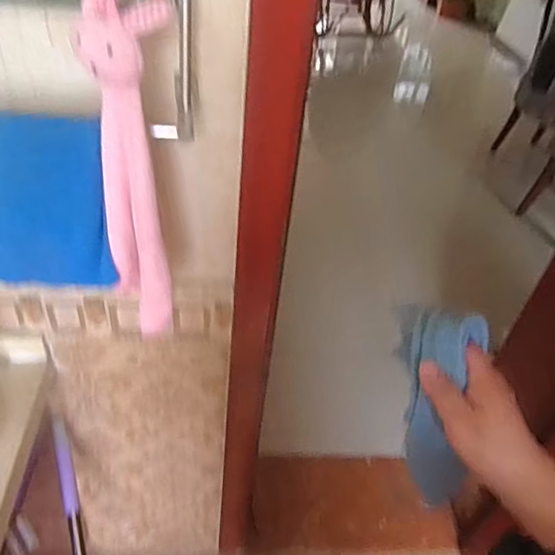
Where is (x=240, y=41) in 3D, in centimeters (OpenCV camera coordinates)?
(-4.2, -25.3, 59.6)

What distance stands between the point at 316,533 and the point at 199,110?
1290 mm

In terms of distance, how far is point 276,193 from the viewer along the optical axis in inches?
27.30

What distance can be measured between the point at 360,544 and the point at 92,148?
137.4 centimetres

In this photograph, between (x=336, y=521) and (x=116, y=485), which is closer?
(x=116, y=485)

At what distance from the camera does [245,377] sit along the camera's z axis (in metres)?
0.923

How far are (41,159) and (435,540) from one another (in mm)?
1501

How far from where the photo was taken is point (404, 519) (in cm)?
155.9

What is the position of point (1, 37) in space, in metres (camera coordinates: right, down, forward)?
(-0.299, -0.258, 0.575)

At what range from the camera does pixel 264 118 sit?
2.053ft

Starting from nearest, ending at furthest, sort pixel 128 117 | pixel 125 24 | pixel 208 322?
pixel 125 24
pixel 128 117
pixel 208 322

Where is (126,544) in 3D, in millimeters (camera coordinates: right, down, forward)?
(-422, 748, 1379)

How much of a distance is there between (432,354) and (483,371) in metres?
0.039

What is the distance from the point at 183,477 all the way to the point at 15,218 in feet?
2.597

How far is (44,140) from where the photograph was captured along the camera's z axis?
0.550 metres

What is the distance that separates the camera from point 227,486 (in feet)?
3.866

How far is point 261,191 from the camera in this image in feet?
2.243

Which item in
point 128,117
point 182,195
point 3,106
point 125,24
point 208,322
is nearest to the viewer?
point 125,24

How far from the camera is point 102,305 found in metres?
0.821

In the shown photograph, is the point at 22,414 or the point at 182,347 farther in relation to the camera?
the point at 182,347

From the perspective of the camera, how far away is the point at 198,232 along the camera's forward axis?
769 mm

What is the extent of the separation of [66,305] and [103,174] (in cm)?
34.3
